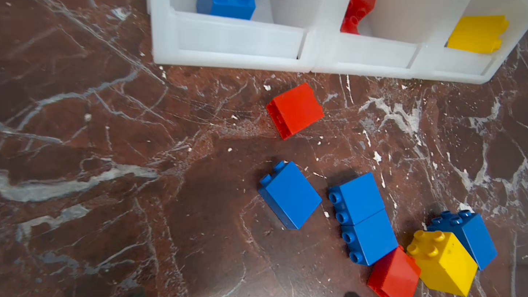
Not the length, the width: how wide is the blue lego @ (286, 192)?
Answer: about 3.5 cm
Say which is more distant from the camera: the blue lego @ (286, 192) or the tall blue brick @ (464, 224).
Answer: the tall blue brick
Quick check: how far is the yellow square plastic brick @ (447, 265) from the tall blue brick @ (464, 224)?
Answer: about 4.4 cm
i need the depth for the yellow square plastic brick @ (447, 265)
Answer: about 20.5 cm
